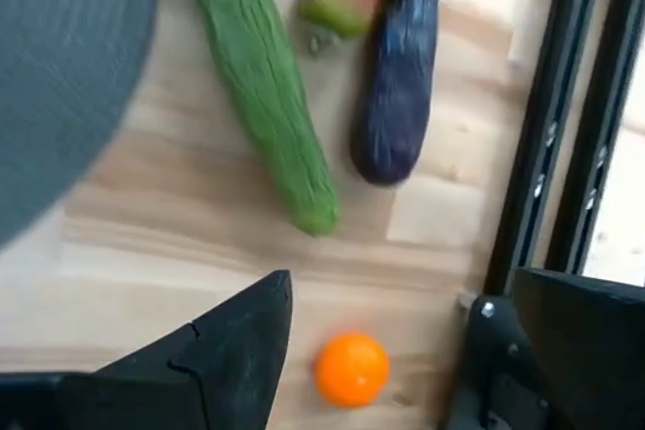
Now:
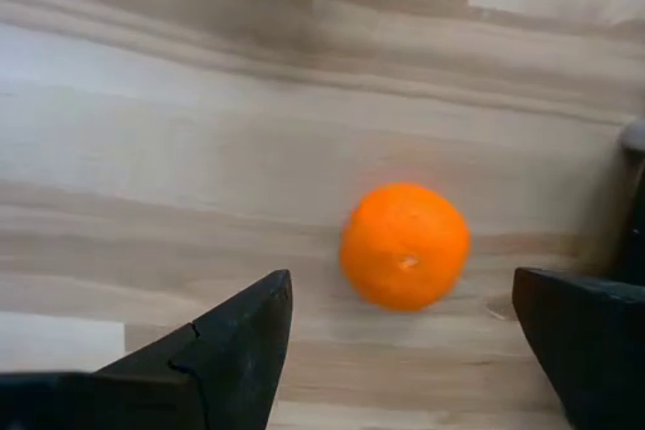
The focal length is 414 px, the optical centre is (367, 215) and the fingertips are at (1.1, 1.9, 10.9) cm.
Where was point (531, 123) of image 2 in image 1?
[415, 295]
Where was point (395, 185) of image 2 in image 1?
[349, 334]
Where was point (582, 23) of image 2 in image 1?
[438, 245]
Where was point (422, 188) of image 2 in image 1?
[362, 334]
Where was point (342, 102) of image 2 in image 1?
[319, 288]
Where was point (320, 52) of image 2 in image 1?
[309, 262]
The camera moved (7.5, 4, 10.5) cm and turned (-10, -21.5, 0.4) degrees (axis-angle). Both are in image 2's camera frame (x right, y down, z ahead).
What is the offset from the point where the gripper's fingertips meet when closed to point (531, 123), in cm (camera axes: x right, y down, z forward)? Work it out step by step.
In image 1: (415, 295)
Lens distortion: small
With the camera's turn undone = (415, 295) rotated by (10, 21.5, -0.4) degrees = (586, 225)
Parallax in y = 225 − 123 = 102 px
Pixels from centre = 225 − 215 = 10 px
Depth = (focal length × move down − pixels from centre × move ahead) / parallax = (414 × 4 − 10 × 10.5) / 102 = (1656 − 105) / 102 = 1551 / 102 = 15.2 cm
Right of the camera = (x − centre x) × depth / focal length = (531 − 367) × 15.2 / 414 = 6.0 cm
Down from the camera = (y − centre y) × depth / focal length = (123 − 215) × 15.2 / 414 = -3.4 cm
Offset = (right, down, depth) − fingertips = (6.0, -3.4, 15.2) − (1.1, 1.9, 10.9) = (4.9, -5.3, 4.3) cm
Between the fingers? no
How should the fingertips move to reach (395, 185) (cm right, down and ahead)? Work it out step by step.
In image 1: (349, 334)
Lens distortion: small
With the camera's turn undone = (349, 334) rotated by (10, 21.5, -0.4) degrees = (508, 262)
Parallax in x = 508 − 395 = 113 px
Pixels from centre = 508 − 367 = 141 px
Depth = (focal length × move right − pixels from centre × move ahead) / parallax = (414 × 7.5 − 141 × 10.5) / 113 = (3105 − 1480.5) / 113 = 1624.5 / 113 = 14.4 cm
Right of the camera = (x − centre x) × depth / focal length = (395 − 367) × 14.4 / 414 = 1.0 cm
Down from the camera = (y − centre y) × depth / focal length = (185 − 215) × 14.4 / 414 = -1.0 cm
Offset = (right, down, depth) − fingertips = (1.0, -1.0, 14.4) − (1.1, 1.9, 10.9) = (-0.1, -2.9, 3.5) cm
Between the fingers? no
